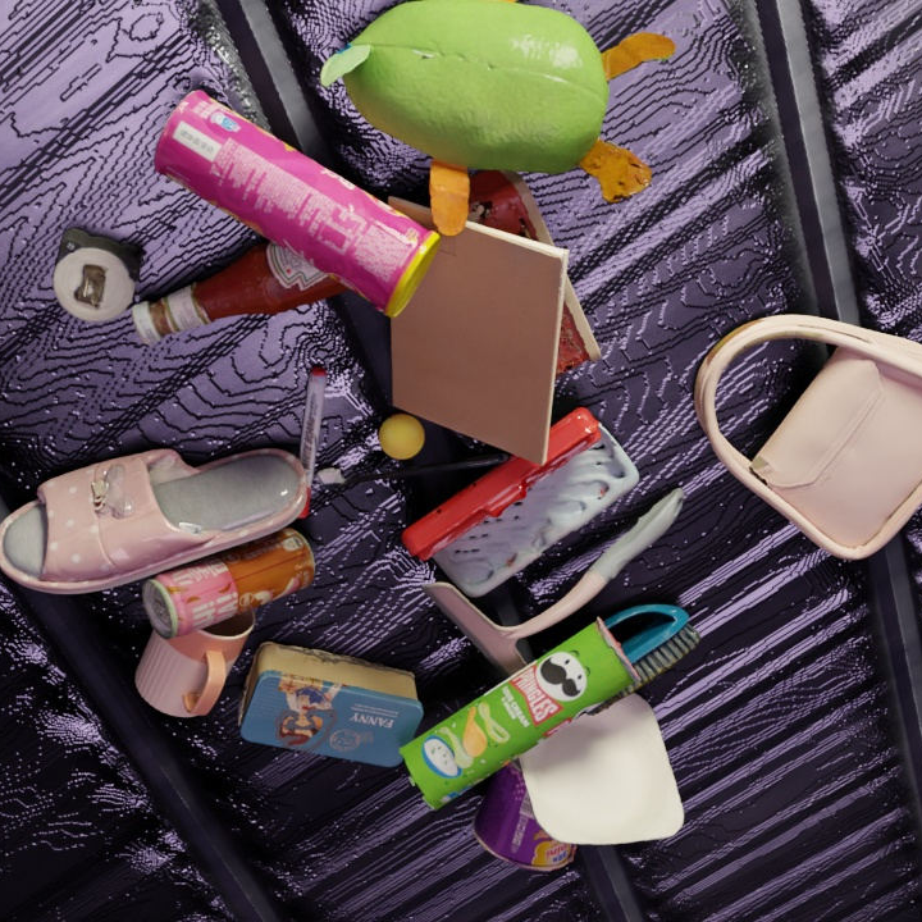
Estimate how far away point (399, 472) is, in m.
1.020
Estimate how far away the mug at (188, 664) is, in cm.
107.9
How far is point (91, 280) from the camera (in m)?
0.920
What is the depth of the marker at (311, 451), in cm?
103.8
